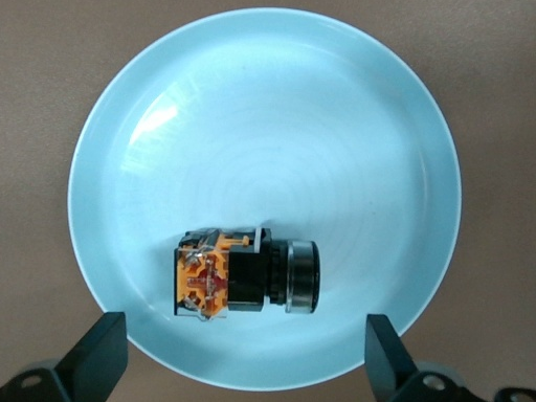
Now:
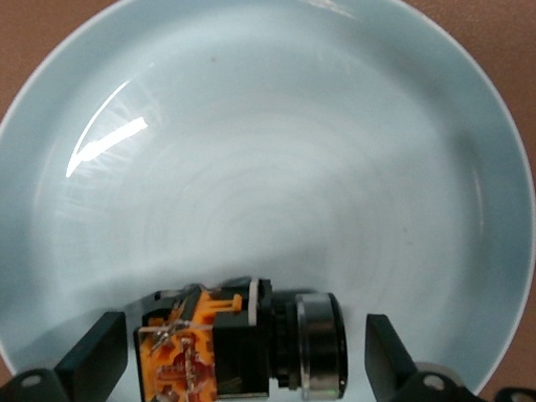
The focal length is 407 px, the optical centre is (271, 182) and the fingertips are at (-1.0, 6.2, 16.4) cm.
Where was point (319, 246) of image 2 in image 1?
[308, 209]
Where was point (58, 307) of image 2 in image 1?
[115, 238]
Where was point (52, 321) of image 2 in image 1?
[111, 249]
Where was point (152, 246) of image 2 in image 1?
[186, 197]
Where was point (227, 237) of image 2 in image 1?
[241, 195]
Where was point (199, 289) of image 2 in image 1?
[218, 231]
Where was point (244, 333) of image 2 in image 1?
[250, 258]
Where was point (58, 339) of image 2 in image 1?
[114, 265]
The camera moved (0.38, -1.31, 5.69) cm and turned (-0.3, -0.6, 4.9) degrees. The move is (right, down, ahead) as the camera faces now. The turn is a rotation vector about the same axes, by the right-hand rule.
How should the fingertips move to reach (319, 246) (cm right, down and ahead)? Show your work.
Match in image 1: (308, 209)
Lens distortion: small
With the camera's turn undone = (308, 209) rotated by (0.3, 0.6, -4.9) degrees = (314, 203)
Parallax in y = 203 - 246 = -43 px
Pixels from centre = 203 - 182 = 21 px
Depth = (focal length · move down - pixels from centre · move ahead) / parallax = (407 · (-1.31) - 21 · 5.69) / (-43) = (-533.17 - 119.49) / (-43) = -652.66 / (-43) = 15.2 cm
Right of the camera = (x - centre x) · depth / focal length = (319 - 271) · 15.2 / 407 = 1.8 cm
Down from the camera = (y - centre y) · depth / focal length = (246 - 182) · 15.2 / 407 = 2.4 cm
From the fingertips = (right, down, depth) - fingertips = (1.8, 2.4, 15.2) - (-1.0, 6.2, 16.4) = (2.8, -3.8, -1.2) cm
Is that point where the fingertips would close? no
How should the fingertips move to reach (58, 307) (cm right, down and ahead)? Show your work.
Match in image 1: (115, 238)
Lens distortion: small
With the camera's turn undone = (115, 238) rotated by (0.3, 0.6, -4.9) degrees = (125, 248)
Parallax in x = 125 - 58 = 67 px
Pixels from centre = 125 - 271 = -146 px
Depth = (focal length · move right - pixels from centre · move ahead) / parallax = (407 · 0.38 - (-146) · 5.69) / 67 = (154.66 - (-830.74)) / 67 = 985.4 / 67 = 14.7 cm
Right of the camera = (x - centre x) · depth / focal length = (58 - 271) · 14.7 / 407 = -7.7 cm
Down from the camera = (y - centre y) · depth / focal length = (307 - 182) · 14.7 / 407 = 4.5 cm
From the fingertips = (right, down, depth) - fingertips = (-7.7, 4.5, 14.7) - (-1.0, 6.2, 16.4) = (-6.7, -1.7, -1.7) cm
Is that point where the fingertips would close? no
